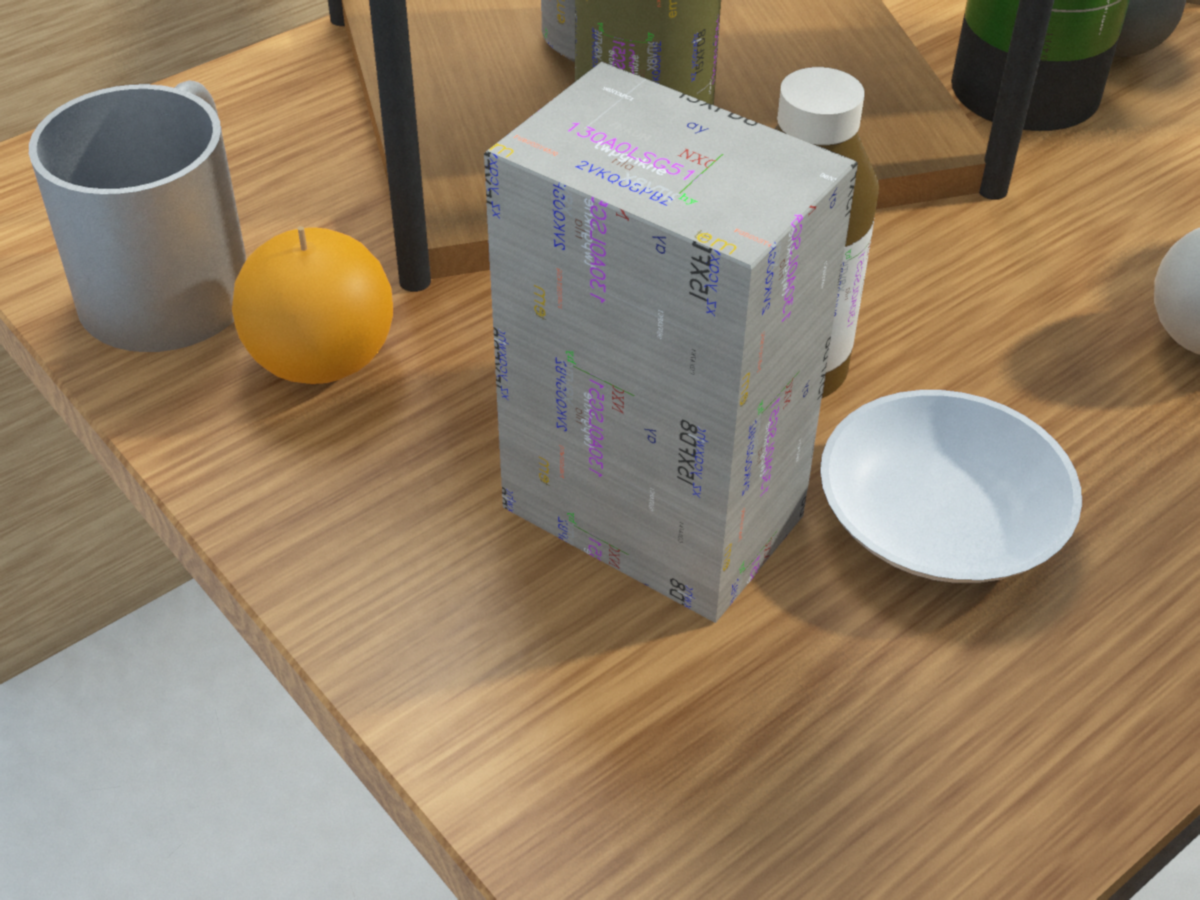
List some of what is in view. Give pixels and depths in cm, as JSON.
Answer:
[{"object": "mug", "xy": [147, 235], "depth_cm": 62.1}]

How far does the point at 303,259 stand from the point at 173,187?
0.189 ft

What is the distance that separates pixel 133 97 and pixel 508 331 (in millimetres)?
232

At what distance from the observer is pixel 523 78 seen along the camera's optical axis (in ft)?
2.557

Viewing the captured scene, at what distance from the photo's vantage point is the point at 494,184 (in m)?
0.491

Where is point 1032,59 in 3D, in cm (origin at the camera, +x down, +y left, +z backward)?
(-17.1, -18.9, -68.8)

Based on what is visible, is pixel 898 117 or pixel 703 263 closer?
pixel 703 263

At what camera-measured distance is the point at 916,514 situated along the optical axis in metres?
0.599

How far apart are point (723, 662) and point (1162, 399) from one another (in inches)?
9.13

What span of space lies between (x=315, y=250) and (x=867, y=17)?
35.6cm

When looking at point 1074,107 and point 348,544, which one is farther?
point 1074,107

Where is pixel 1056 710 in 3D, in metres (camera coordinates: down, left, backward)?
(0.090, -0.157, -0.542)

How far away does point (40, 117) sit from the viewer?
45.56 inches

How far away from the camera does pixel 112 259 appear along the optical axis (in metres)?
0.628

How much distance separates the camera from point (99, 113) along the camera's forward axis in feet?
2.154

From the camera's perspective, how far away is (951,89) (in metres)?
0.807

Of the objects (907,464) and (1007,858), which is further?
(907,464)

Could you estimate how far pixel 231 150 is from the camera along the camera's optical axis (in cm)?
76.4
